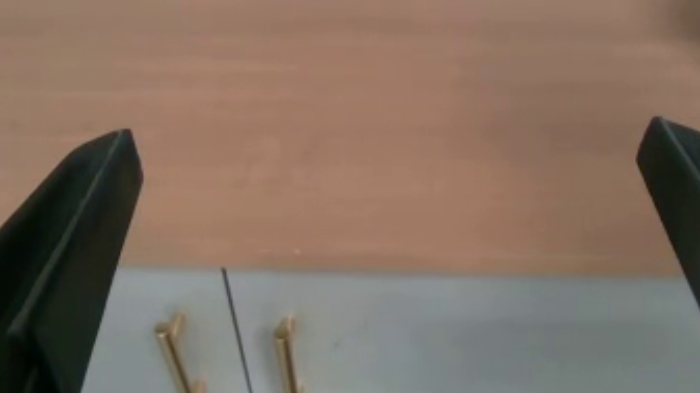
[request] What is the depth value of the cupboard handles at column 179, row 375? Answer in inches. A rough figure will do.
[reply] 20 inches
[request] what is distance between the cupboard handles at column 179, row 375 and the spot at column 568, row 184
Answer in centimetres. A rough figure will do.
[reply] 31 centimetres
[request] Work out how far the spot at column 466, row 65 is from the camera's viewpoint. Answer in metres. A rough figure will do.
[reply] 0.57 metres
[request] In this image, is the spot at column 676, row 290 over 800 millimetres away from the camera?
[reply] No
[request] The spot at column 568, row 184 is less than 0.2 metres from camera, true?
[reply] No
